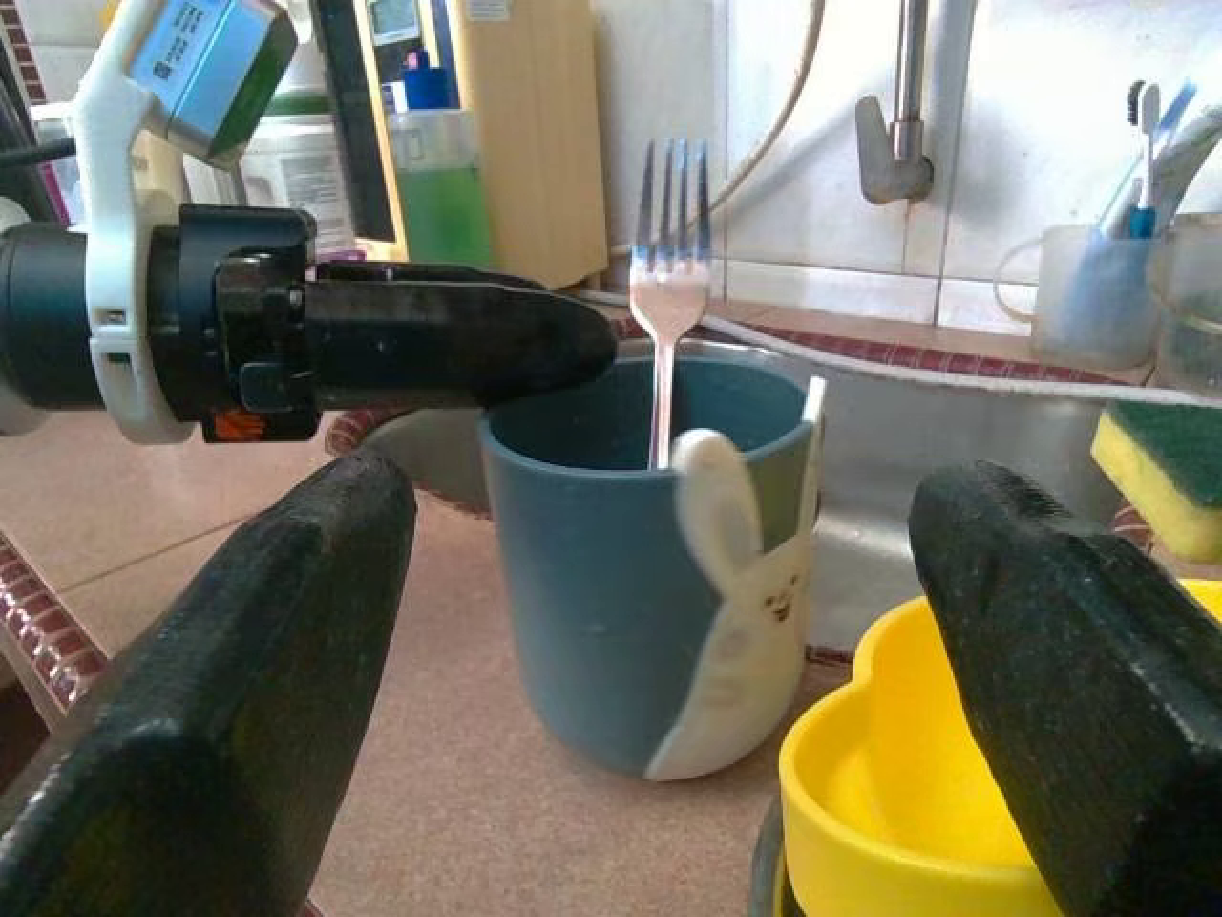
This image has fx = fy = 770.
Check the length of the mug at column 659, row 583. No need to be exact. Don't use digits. One hundred twelve millimetres.
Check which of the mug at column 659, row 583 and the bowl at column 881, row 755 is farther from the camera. The mug.
